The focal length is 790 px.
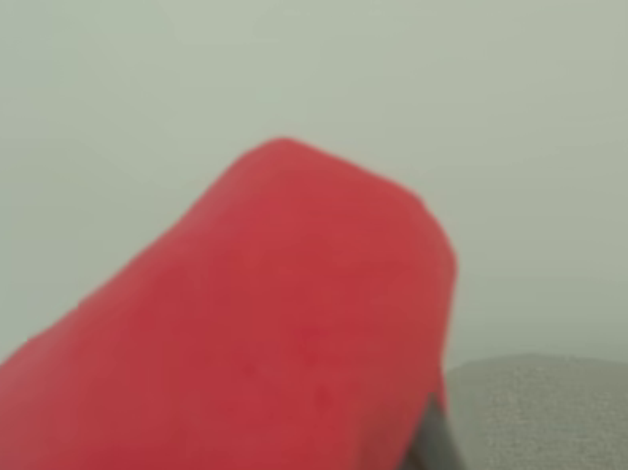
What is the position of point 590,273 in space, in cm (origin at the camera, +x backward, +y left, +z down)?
(-56.8, -19.8, 2.8)

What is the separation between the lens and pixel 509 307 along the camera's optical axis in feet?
1.948

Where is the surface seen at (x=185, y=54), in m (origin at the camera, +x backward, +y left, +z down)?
(-0.550, 0.090, -0.127)

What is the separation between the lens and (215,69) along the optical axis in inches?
21.67

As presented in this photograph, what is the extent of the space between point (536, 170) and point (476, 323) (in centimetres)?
13.1

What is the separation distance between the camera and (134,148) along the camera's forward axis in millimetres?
592

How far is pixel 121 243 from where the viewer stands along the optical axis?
635mm

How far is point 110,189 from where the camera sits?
61.4cm

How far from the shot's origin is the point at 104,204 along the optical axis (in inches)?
24.45

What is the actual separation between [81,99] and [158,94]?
6.1cm

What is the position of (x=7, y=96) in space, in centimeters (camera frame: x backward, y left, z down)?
(-59.2, 23.4, -10.7)

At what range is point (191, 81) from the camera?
1.832ft

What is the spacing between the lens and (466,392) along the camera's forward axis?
44.0 cm

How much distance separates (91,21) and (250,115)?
0.131m

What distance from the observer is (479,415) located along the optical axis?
0.421 meters
